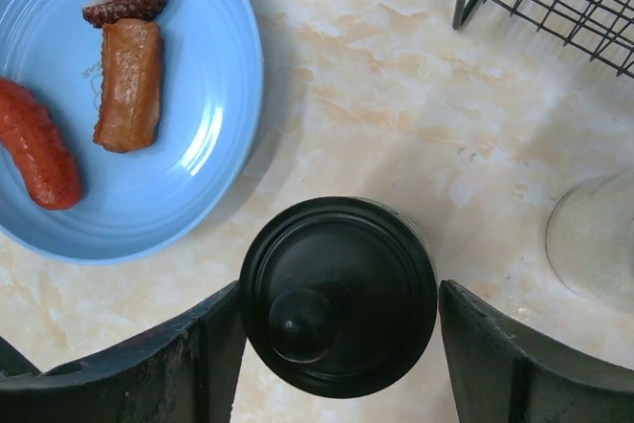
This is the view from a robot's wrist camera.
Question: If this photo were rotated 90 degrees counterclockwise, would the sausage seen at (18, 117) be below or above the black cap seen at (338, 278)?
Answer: Below.

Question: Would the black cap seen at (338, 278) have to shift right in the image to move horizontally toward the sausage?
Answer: No.

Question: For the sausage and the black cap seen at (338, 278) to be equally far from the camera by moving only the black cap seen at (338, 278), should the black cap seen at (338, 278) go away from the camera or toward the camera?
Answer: Away from the camera.

